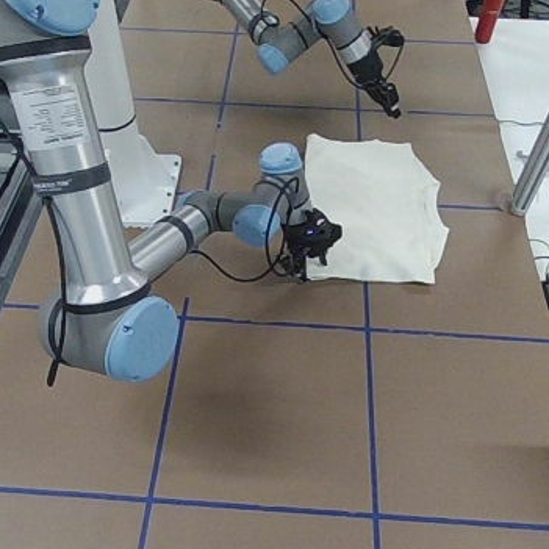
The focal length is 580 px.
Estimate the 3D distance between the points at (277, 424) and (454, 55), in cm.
145.4
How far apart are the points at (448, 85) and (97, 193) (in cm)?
148.2
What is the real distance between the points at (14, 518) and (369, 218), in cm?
102.0
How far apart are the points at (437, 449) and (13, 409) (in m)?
0.82
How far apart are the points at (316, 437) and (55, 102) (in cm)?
72.5
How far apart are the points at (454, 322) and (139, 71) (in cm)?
126.1
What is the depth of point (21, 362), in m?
1.19
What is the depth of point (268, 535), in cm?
98.9
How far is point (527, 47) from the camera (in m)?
2.10
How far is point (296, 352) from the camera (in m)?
1.21
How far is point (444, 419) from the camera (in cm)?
112.0
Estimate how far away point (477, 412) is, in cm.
112.9
